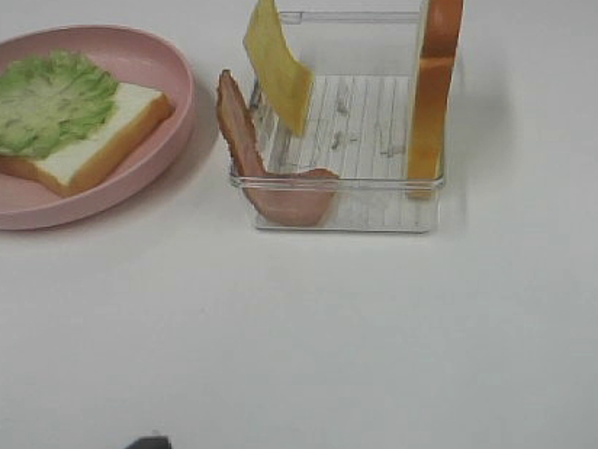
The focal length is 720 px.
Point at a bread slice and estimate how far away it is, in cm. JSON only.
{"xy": [80, 166], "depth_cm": 48.0}
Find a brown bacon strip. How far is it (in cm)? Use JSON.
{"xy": [289, 207], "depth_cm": 46.0}
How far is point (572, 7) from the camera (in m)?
0.63
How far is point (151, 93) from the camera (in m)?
0.53
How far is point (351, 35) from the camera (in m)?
0.56
